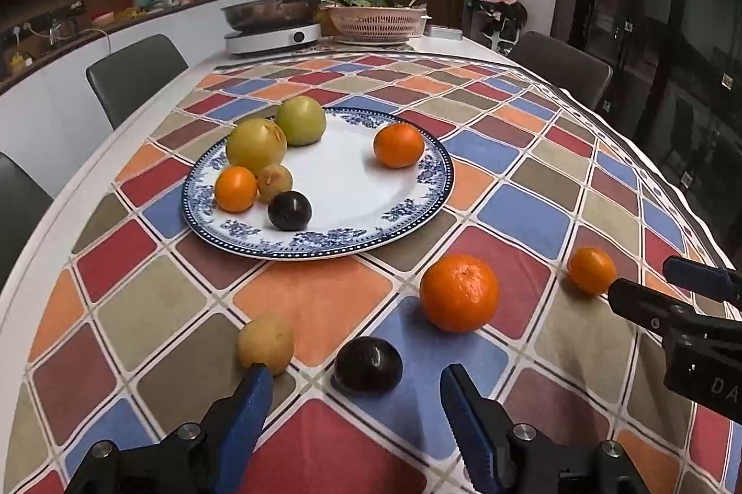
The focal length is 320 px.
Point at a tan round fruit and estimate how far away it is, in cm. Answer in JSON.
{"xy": [265, 341], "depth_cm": 13.3}
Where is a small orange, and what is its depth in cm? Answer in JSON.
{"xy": [460, 289], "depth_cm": 13.9}
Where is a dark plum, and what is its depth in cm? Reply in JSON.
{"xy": [370, 365], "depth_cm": 12.7}
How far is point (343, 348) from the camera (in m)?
0.135
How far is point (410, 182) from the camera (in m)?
0.228
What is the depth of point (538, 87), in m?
0.470
